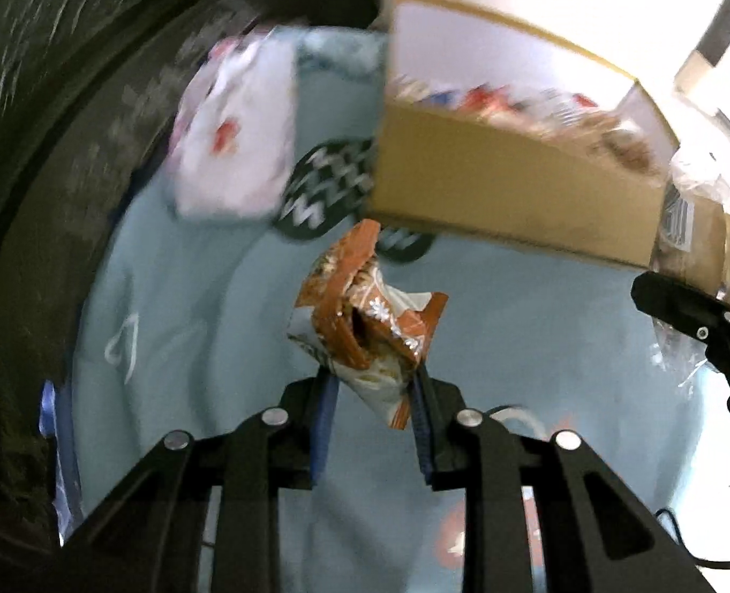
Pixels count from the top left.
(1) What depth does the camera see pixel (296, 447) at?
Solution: About 74 mm.
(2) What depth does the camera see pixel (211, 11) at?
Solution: About 232 mm.
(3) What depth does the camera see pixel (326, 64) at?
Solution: About 308 mm.
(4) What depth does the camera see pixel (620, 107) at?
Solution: About 282 mm.
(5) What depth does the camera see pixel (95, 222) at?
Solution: About 170 mm.
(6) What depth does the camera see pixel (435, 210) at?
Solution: About 226 mm.
